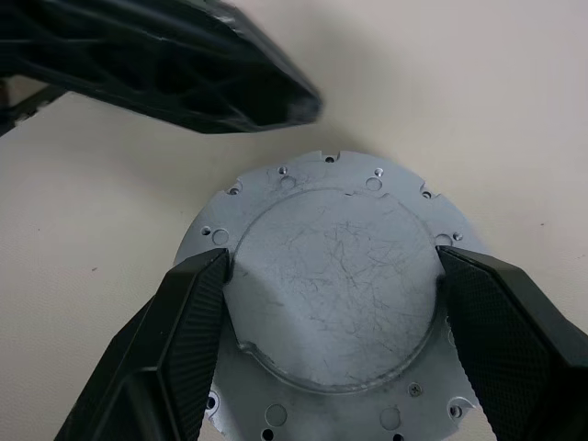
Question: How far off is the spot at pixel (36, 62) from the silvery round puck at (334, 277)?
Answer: 81mm

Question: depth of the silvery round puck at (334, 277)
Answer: 92mm

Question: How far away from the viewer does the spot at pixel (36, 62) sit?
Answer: 73mm

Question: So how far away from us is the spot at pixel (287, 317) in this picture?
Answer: 88mm

